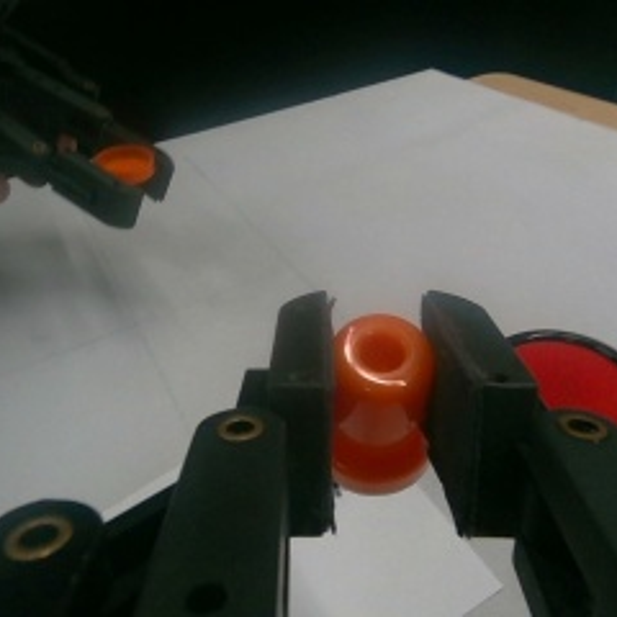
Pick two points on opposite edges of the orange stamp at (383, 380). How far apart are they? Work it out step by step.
True size ≈ 2.9 cm
Opposite edges: (380, 492), (385, 315)
Apparent size = sqrt((385 - 380)^2 + (492 - 315)^2) = 177 px
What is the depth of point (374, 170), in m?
0.417
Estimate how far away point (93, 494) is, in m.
0.214
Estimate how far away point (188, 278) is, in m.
0.325
